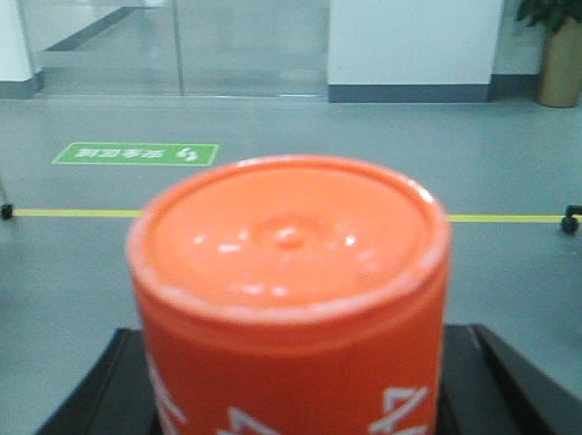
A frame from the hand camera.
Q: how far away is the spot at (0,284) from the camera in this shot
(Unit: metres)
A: 1.93 m
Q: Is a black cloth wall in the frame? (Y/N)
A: N
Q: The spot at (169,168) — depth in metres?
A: 2.73 m
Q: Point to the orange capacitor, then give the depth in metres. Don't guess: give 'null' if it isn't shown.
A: (291,284), 0.08 m
